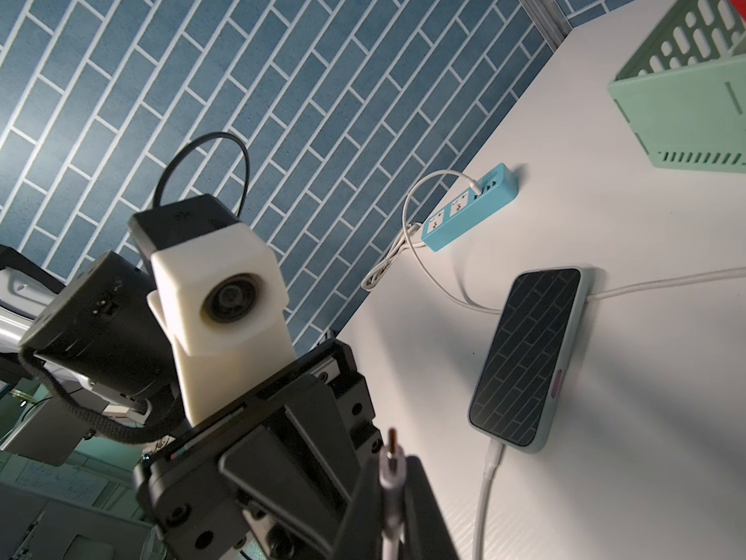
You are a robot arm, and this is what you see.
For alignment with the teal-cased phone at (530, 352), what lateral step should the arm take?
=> Best guess: 11.9 cm to the right.
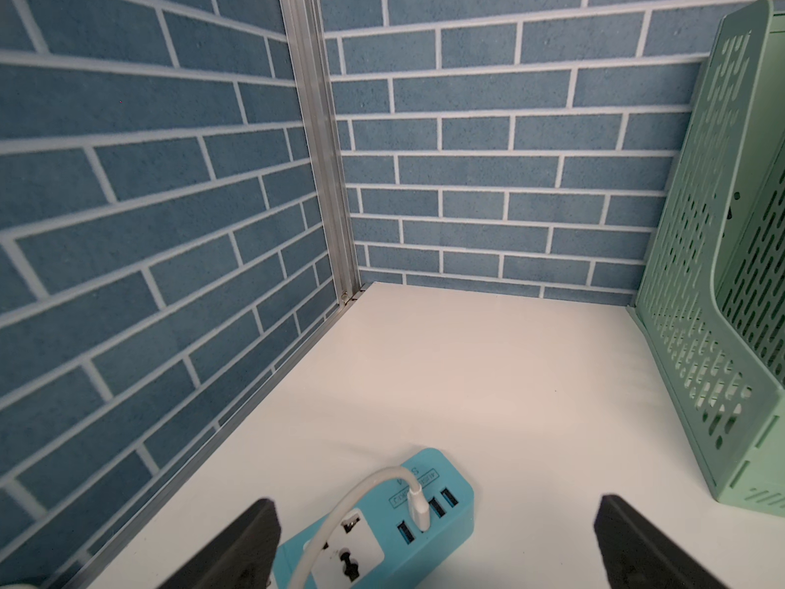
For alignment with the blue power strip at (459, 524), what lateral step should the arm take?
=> Best guess: 1.2 cm to the right.
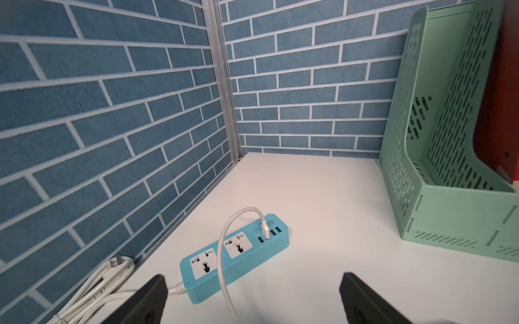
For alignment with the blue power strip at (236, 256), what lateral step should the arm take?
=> Best guess: 2.3 cm to the left.
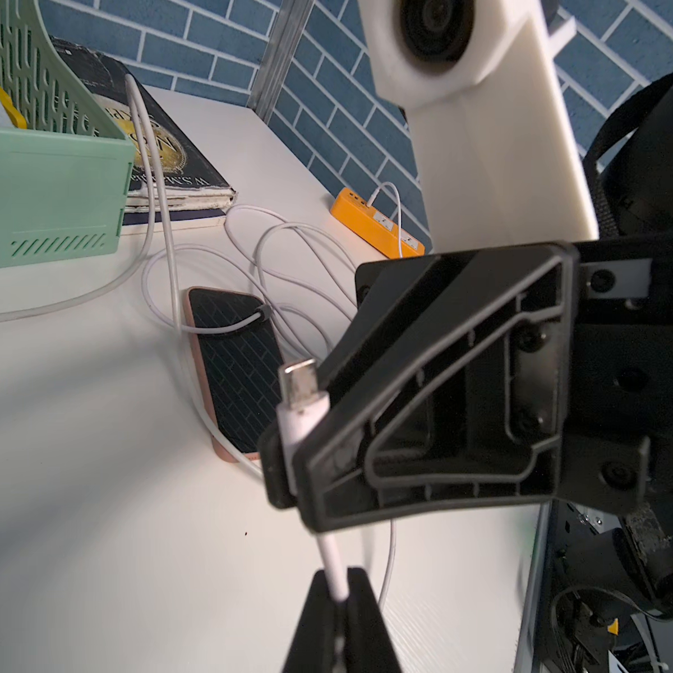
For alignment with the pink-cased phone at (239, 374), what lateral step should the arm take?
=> Best guess: 7.5 cm to the left.
